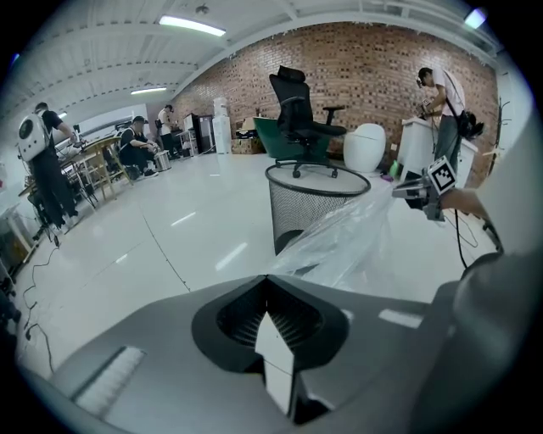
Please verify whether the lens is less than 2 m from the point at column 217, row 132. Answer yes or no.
No

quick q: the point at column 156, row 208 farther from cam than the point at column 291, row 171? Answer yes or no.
Yes

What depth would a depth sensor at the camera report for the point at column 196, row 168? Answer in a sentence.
The depth of the point at column 196, row 168 is 1.64 m.

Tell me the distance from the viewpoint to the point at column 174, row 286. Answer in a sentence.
In camera coordinates, the point at column 174, row 286 has a depth of 0.31 m.

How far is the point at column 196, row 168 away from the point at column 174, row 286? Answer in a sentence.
The 3D distance between the point at column 196, row 168 and the point at column 174, row 286 comes to 1.76 m.

